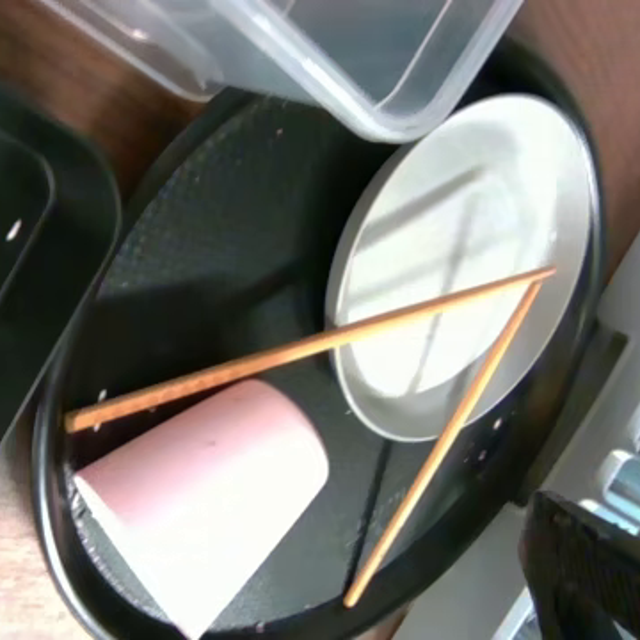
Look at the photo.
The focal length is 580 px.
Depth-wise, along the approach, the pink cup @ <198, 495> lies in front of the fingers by 3 inches.
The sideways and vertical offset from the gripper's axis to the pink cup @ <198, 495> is 1 inch to the left and 3 inches down.
